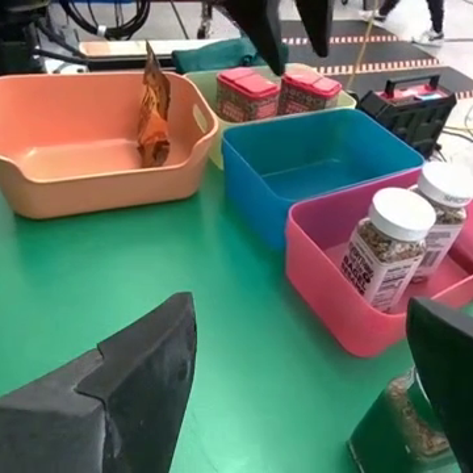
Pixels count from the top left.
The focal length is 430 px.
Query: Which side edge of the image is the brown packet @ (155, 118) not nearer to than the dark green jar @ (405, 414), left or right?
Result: right
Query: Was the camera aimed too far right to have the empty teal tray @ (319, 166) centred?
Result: no
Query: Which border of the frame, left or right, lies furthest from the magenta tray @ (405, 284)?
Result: left
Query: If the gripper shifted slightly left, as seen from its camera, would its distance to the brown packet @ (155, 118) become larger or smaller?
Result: smaller
